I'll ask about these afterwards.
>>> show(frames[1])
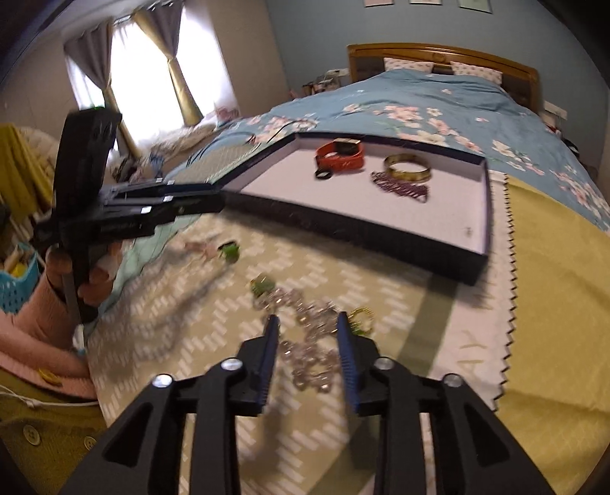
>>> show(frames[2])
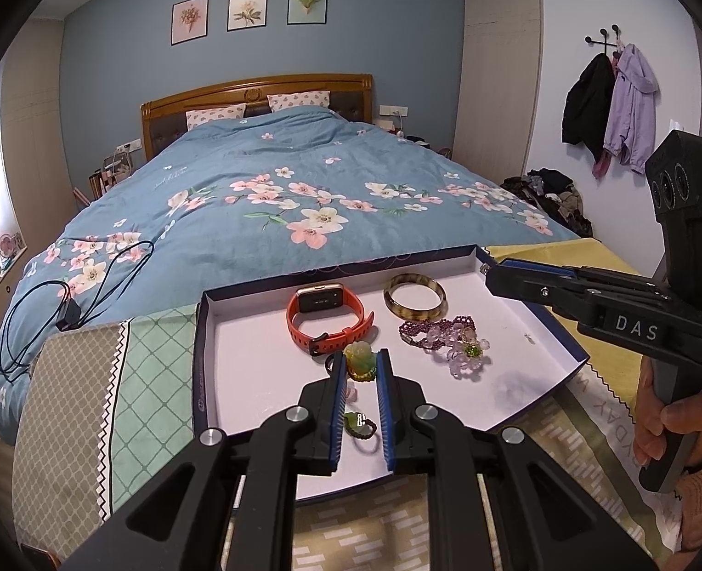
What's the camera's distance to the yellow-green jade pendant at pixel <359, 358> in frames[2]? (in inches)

approximately 5.0 inches

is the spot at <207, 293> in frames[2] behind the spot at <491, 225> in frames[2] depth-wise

no

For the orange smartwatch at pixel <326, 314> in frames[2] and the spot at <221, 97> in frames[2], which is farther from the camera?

the spot at <221, 97> in frames[2]

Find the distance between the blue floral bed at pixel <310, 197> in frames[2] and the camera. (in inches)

approximately 25.0 inches

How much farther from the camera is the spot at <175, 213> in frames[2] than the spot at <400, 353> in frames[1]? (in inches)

18.3 inches

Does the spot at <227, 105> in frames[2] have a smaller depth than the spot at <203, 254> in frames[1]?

no

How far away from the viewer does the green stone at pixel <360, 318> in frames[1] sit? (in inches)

approximately 5.8 inches

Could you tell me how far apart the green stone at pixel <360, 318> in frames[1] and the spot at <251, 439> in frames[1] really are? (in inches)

approximately 4.1 inches

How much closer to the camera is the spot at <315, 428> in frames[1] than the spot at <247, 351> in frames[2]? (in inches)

4.5 inches

